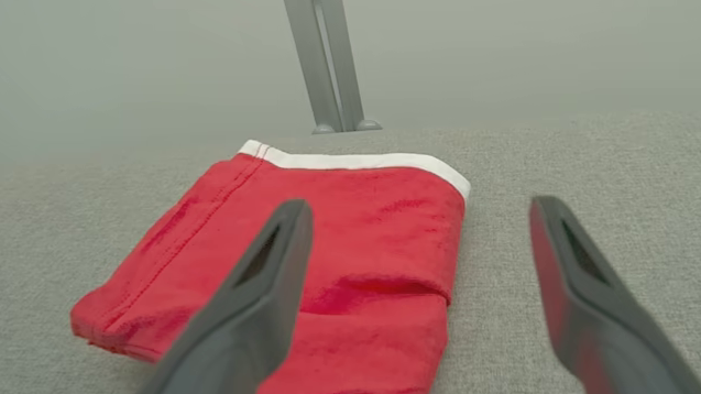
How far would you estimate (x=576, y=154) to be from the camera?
37.7 centimetres

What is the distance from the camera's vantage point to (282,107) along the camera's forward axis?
0.831m

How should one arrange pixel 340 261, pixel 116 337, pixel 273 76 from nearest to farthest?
pixel 116 337, pixel 340 261, pixel 273 76

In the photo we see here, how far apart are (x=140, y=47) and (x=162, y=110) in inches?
3.94

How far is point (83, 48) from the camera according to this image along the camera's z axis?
0.830m

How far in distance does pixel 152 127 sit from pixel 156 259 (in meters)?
0.667

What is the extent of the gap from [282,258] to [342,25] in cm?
69.9

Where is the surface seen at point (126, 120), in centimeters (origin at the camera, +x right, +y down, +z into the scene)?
(-35.2, -12.2, 88.5)

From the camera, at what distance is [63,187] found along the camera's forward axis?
0.486 m

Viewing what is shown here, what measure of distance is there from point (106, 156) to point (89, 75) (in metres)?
0.388

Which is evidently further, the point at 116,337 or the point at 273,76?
the point at 273,76

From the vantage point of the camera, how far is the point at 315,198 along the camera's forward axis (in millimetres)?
303

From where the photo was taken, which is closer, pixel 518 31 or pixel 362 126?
pixel 518 31

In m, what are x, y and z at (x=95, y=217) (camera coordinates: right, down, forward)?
(-0.188, 0.015, 0.421)

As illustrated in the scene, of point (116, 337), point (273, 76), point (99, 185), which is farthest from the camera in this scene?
point (273, 76)

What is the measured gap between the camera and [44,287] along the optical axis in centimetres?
35.2

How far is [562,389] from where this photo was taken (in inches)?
8.67

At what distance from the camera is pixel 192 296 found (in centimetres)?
24.7

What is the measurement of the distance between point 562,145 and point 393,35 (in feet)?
1.332

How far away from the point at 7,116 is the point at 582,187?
0.919 m

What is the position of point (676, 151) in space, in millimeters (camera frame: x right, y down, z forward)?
(226, -31, 357)

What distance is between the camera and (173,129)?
2.888 ft
